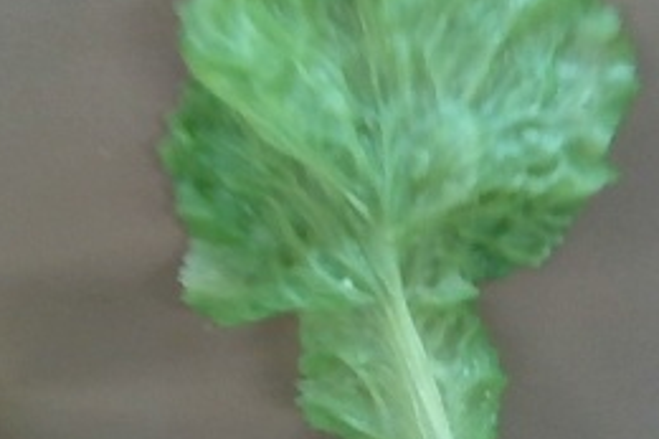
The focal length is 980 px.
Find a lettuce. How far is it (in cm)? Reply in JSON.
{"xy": [411, 90], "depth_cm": 23.5}
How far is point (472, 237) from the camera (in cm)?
25.2
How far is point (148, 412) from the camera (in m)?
0.28
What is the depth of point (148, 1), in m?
0.24
